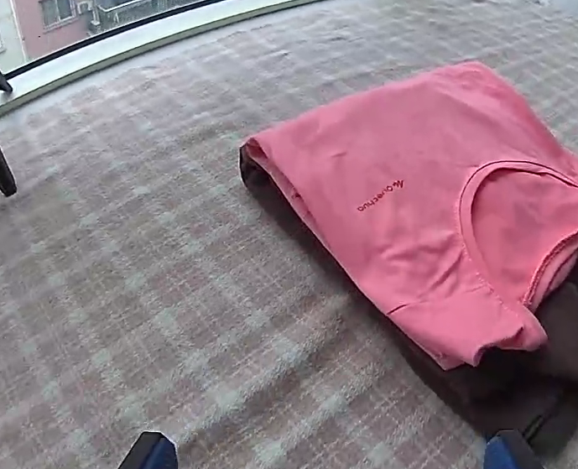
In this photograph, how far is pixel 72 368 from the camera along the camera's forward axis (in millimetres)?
299

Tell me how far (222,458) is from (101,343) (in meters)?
0.111

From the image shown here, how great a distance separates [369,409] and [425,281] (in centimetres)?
8.4

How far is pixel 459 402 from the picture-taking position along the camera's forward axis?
28.9 centimetres

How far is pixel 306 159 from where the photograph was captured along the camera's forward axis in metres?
0.366

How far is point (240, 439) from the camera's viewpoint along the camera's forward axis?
0.274 meters

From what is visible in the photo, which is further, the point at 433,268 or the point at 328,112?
the point at 328,112

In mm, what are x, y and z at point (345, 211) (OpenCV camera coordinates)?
(37, -16, 340)

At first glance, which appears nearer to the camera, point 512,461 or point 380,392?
point 512,461

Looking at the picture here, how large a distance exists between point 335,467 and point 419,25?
586mm

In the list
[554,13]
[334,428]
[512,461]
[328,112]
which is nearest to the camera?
[512,461]

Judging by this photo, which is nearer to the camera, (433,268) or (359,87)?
(433,268)

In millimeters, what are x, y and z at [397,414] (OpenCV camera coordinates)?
(64, 106, 288)

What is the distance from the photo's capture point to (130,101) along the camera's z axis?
495mm

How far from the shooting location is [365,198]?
1.126 feet

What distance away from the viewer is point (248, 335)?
0.321 m

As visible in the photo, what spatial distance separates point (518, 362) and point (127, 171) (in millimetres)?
336

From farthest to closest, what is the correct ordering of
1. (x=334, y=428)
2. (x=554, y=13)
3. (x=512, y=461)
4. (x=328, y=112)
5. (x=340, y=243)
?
(x=554, y=13), (x=328, y=112), (x=340, y=243), (x=334, y=428), (x=512, y=461)

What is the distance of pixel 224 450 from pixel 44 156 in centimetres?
32.2

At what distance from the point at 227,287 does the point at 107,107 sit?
10.25 inches

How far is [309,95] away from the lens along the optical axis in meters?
0.507

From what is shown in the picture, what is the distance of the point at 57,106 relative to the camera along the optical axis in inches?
19.34

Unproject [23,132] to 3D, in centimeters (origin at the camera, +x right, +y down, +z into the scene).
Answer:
(-26.7, -10.9, 46.3)
